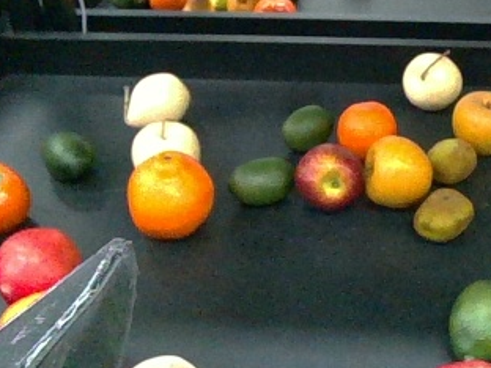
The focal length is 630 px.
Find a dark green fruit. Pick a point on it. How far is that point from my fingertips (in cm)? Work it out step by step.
Where the fingertips would meet: at (384, 264), depth ~ 10.0 cm
Dark green fruit: at (263, 180), depth ~ 75.0 cm
Ahead = object depth - fingertip depth = 75.0 - 10.0 = 65.0 cm
Right of the fingertips ~ -9.3 cm
Down from the fingertips ~ 4.5 cm
Distance = sqrt(ahead**2 + right**2 + down**2) = sqrt(65.0**2 + (-9.3)**2 + 4.5**2) = 65.8 cm
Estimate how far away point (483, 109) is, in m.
0.852
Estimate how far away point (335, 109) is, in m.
0.986
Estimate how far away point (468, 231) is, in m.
0.724
